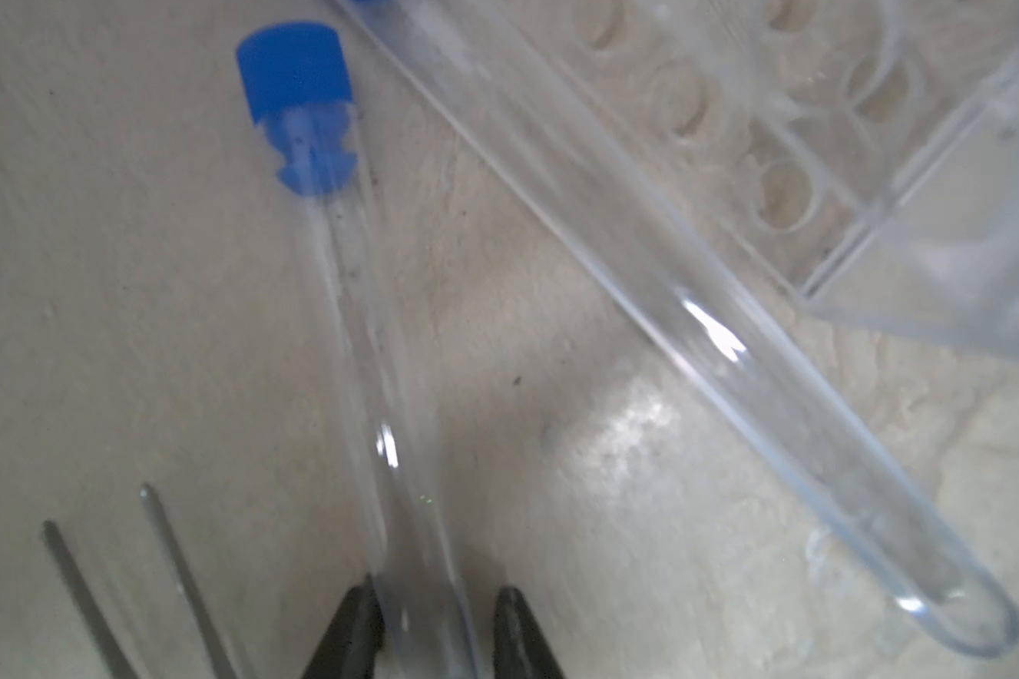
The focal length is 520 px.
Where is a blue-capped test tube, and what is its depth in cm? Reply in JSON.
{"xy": [292, 70], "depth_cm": 7.4}
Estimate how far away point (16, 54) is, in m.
0.09
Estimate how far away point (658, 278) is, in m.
0.09
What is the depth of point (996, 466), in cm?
9.1
